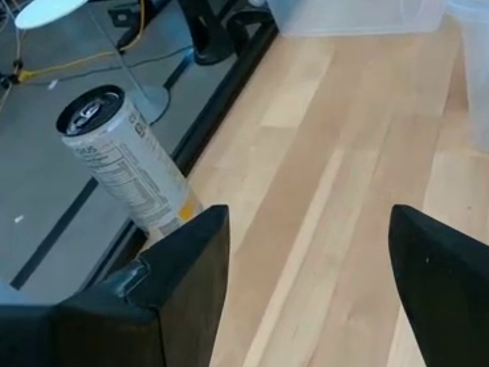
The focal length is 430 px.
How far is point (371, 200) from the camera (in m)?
0.368
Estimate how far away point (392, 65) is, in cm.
48.2
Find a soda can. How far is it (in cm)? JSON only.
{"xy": [104, 129], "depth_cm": 29.3}
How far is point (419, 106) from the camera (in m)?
0.426
